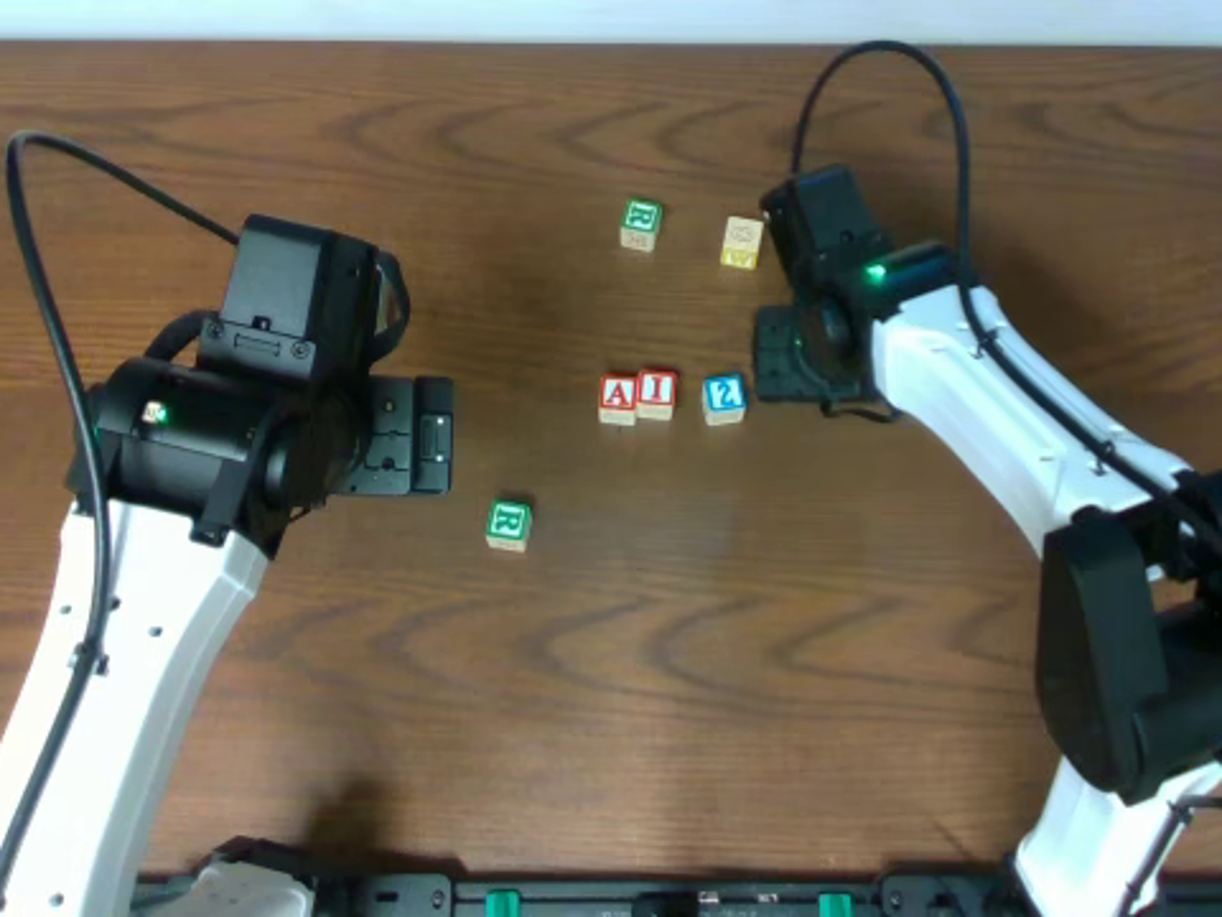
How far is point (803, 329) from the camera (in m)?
0.77
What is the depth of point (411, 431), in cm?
62.4
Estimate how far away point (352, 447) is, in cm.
57.6
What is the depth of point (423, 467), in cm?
64.5
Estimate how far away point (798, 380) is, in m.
0.81
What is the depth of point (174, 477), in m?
0.43
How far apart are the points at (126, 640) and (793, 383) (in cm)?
50.5
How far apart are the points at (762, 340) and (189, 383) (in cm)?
44.7
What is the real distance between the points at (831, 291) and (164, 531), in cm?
38.2
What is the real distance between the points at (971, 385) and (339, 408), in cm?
30.4
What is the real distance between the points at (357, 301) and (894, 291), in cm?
28.1
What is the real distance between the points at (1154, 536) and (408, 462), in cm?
36.8
